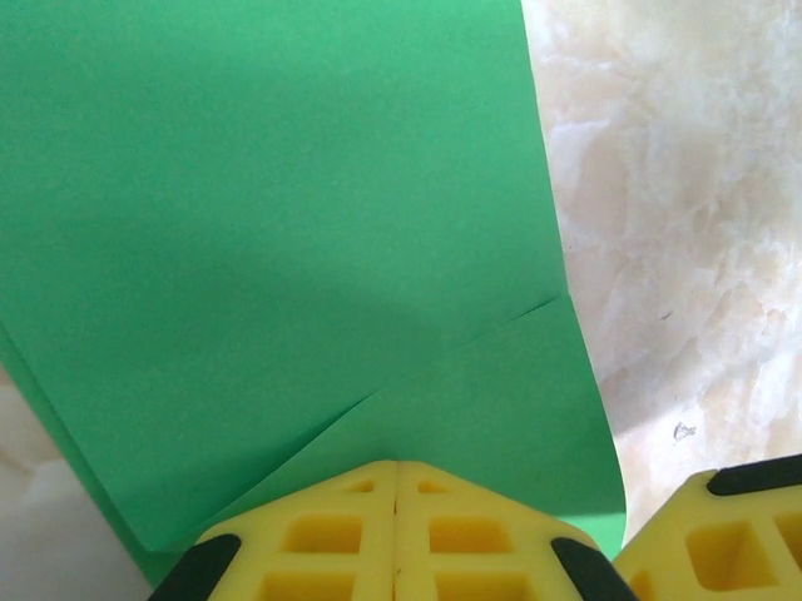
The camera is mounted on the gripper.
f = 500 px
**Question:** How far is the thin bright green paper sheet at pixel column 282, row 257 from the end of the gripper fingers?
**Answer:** 4.9 centimetres

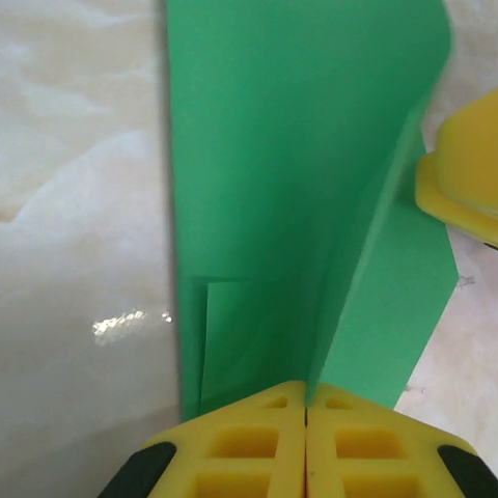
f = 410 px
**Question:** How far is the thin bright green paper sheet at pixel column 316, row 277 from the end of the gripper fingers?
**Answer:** 3.3 centimetres

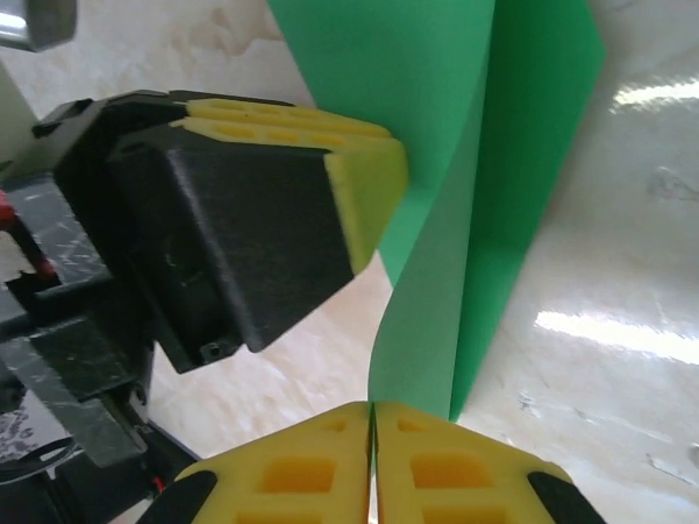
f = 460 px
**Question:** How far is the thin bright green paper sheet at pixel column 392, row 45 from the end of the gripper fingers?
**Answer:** 10.9 centimetres

